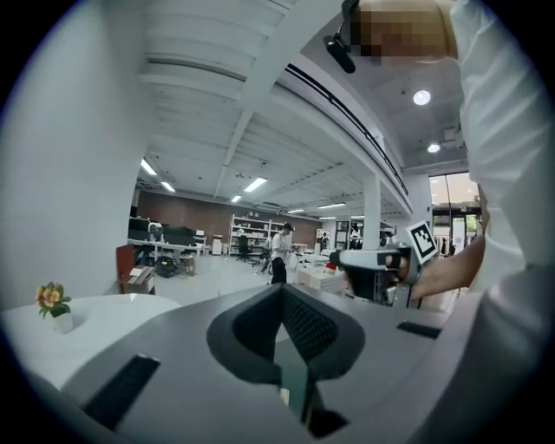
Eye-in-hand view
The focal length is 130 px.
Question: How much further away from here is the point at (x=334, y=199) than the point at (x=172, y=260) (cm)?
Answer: 184

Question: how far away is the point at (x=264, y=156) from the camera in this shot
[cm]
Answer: 245

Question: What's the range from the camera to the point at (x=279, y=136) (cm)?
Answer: 186

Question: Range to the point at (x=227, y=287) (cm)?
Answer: 272

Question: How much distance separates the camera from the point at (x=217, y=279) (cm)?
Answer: 302

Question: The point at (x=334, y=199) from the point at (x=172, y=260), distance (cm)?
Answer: 529

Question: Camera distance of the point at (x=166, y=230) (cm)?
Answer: 278

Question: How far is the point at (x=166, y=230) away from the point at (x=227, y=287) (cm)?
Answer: 218

